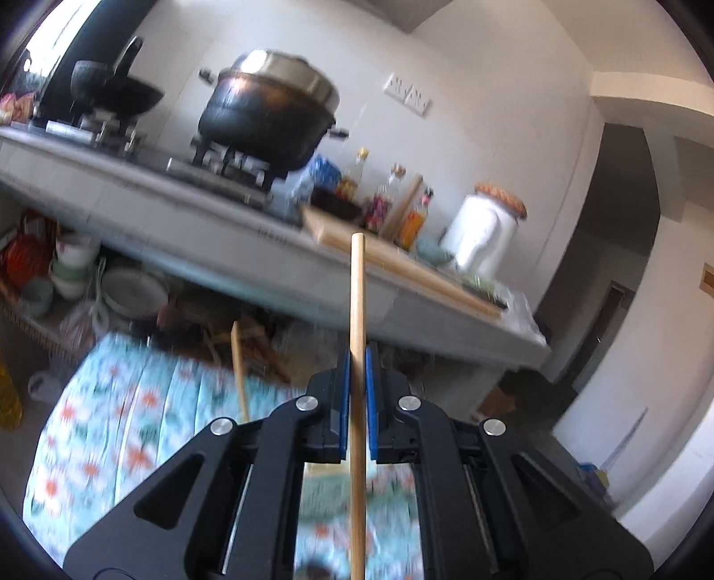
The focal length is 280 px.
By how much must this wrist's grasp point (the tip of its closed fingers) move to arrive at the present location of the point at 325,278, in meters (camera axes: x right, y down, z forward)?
(-0.044, -0.042, 0.229)

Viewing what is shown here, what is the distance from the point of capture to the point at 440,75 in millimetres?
794

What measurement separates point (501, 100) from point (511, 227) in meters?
0.63

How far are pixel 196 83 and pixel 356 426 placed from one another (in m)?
1.01

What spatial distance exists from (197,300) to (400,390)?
2.149 feet

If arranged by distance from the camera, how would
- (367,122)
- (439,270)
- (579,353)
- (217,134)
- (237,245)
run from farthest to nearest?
(579,353) > (367,122) > (439,270) > (217,134) > (237,245)

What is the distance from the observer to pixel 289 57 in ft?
1.21

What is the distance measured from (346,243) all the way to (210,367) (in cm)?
33.1

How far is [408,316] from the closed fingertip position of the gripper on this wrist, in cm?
30.5

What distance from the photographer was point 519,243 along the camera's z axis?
121.2 centimetres

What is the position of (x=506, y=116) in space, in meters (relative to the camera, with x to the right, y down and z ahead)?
(0.660, -0.749, 0.925)

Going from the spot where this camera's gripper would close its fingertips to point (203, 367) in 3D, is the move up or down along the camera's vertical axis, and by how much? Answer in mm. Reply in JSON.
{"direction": "down", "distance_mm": 115}

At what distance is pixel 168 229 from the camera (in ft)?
0.89

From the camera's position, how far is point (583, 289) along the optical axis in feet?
11.25

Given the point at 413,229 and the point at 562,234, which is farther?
the point at 562,234

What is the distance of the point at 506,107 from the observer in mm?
909

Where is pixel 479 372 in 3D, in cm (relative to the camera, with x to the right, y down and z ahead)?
(31.5, 23.1, 63.9)

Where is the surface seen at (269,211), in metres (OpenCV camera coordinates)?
(-0.132, -0.107, 0.381)

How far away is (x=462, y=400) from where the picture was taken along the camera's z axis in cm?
67.1

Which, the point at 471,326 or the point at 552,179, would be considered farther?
the point at 552,179

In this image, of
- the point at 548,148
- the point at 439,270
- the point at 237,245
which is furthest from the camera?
the point at 548,148

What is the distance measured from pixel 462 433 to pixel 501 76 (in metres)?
1.39

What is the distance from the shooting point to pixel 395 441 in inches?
2.63

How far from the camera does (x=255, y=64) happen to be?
357 mm

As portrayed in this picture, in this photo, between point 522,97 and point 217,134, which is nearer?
point 217,134

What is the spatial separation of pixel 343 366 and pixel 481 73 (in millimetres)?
1281

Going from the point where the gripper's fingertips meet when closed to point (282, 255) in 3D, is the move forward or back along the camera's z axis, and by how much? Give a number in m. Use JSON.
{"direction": "forward", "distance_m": 0.200}
